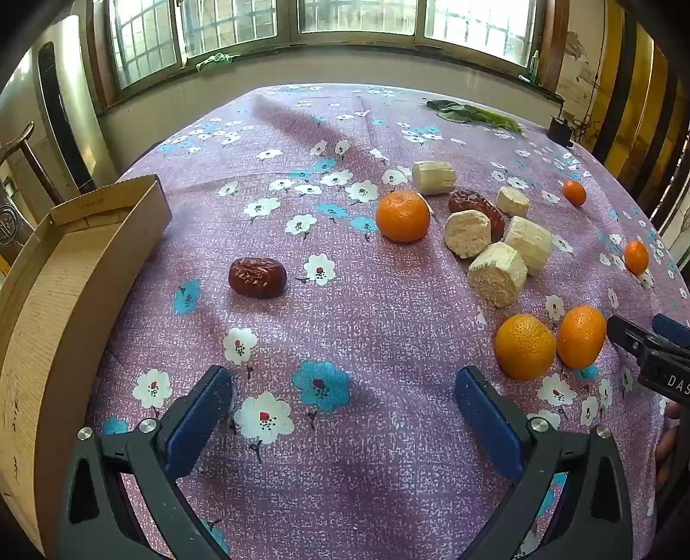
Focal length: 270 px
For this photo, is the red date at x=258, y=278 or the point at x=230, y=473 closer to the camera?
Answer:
point at x=230, y=473
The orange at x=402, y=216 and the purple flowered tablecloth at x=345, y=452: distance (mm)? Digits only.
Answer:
127
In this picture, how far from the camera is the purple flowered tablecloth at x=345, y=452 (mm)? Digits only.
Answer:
88
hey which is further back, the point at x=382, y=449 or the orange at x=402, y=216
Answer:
orange at x=402, y=216
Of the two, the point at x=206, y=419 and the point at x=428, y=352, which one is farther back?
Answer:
point at x=428, y=352
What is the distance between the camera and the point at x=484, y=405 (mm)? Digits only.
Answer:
79
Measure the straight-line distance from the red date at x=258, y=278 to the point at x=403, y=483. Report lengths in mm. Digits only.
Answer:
115
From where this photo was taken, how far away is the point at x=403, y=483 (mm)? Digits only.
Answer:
79
